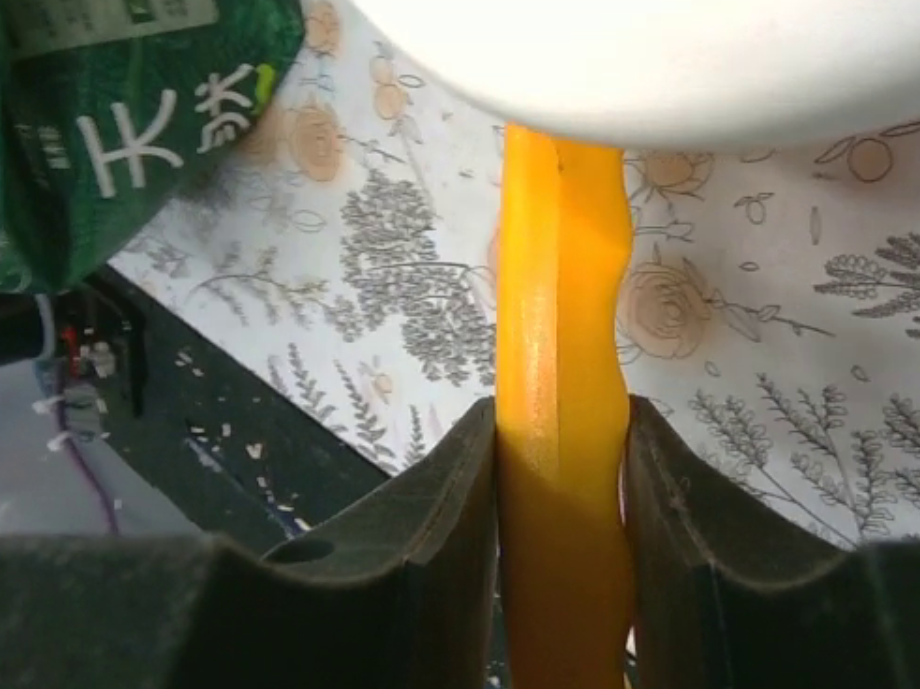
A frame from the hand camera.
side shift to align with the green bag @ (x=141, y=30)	5.1 inches left
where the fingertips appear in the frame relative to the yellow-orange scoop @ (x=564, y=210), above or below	below
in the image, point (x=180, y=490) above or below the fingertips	below
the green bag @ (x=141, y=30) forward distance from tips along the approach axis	5.0 inches
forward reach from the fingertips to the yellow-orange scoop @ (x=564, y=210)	0.7 inches
